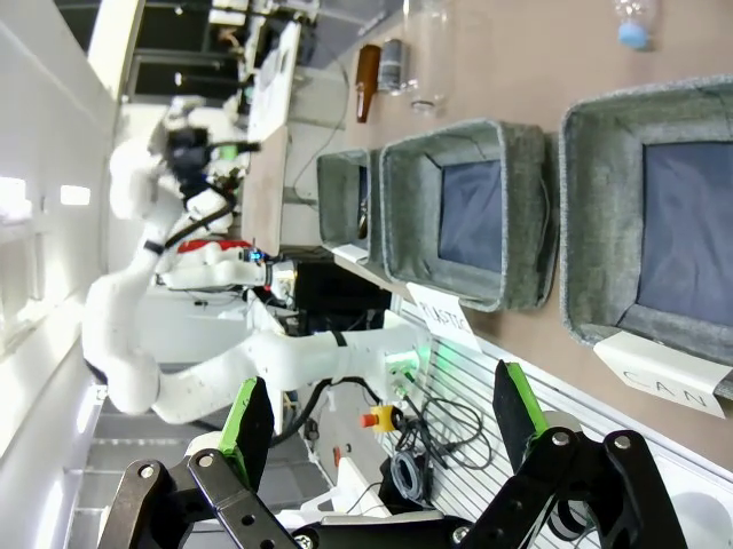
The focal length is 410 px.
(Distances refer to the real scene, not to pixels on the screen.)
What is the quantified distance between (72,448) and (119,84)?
3.928 metres

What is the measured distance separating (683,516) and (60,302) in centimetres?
404.7

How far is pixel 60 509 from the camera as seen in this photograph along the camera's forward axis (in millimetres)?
2126

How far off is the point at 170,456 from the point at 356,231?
3.523 meters

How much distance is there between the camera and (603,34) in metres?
0.375

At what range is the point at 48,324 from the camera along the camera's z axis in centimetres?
268.8

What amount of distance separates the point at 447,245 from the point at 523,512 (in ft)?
2.033

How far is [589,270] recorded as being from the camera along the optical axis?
377 mm

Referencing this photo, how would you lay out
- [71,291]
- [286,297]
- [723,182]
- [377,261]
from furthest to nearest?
1. [71,291]
2. [286,297]
3. [377,261]
4. [723,182]

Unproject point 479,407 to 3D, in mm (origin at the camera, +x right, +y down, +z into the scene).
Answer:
(228, 256, 805)

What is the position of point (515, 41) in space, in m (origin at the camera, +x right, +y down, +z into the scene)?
(0.215, -0.347, 0.509)

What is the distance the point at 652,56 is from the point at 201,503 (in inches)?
20.05

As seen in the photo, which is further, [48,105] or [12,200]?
[48,105]

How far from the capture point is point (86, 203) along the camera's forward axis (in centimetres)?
366.1

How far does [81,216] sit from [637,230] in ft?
14.974

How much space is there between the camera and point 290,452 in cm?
412.7

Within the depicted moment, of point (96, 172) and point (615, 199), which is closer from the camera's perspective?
point (615, 199)

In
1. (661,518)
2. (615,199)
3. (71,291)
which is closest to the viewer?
(661,518)

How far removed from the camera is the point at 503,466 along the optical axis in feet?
2.391

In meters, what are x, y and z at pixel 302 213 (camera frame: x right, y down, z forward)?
(-0.416, -0.448, 2.673)

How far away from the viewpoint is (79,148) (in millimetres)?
3300

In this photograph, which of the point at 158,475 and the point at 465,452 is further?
the point at 465,452

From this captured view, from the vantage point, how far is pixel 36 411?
2253 mm
